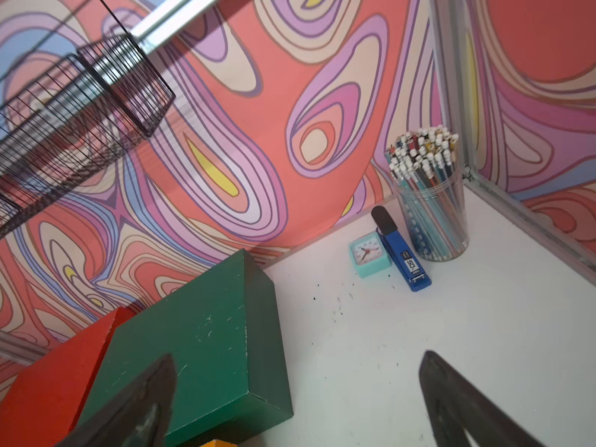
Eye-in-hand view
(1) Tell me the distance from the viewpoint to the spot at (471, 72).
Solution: 37.9 cm.
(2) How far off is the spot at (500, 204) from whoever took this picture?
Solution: 43.2 cm.
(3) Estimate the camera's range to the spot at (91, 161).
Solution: 46.6 cm.
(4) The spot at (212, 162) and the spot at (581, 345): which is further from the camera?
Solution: The spot at (212, 162).
